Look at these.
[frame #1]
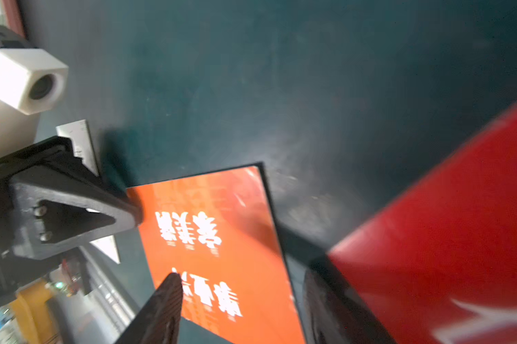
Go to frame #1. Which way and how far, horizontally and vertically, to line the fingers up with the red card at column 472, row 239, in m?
The move is 0.06 metres right and 0.04 metres up.
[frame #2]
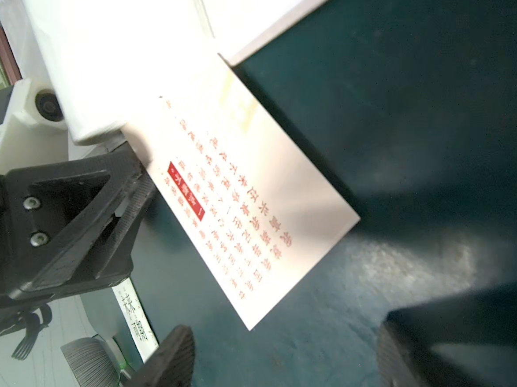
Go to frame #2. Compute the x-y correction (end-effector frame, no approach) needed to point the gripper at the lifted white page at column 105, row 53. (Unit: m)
0.09 metres left and 0.07 metres up.
